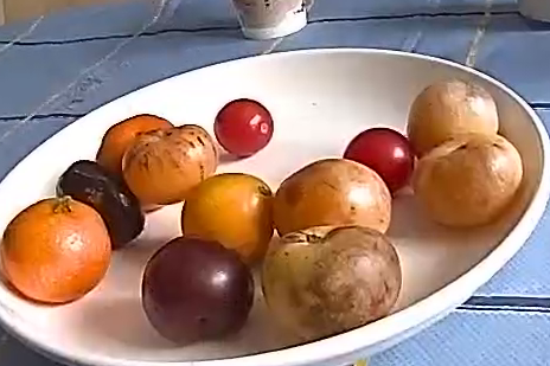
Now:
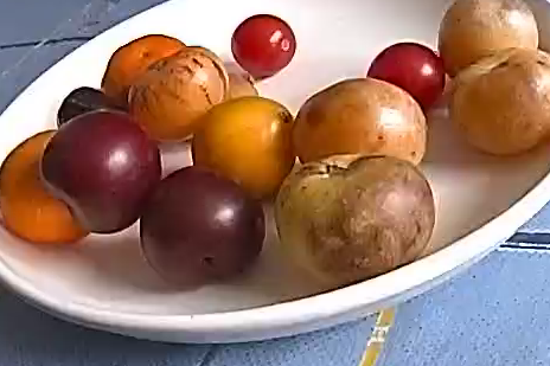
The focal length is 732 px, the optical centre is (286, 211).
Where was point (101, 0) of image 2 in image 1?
[84, 79]
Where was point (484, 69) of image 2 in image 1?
[446, 151]
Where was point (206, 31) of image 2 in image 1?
[191, 112]
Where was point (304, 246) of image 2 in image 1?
[286, 305]
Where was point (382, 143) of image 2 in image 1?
[353, 215]
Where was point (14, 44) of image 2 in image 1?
[0, 117]
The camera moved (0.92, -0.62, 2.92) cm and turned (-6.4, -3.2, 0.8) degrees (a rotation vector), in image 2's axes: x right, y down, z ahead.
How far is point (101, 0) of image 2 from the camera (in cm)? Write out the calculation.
Same point in image 1: (84, 79)
Lens distortion: too large to triangulate
Depth by eye ~ 53.3 cm
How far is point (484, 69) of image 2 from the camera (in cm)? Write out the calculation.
Same point in image 1: (446, 151)
Lens distortion: too large to triangulate
Depth by eye ~ 24.9 cm
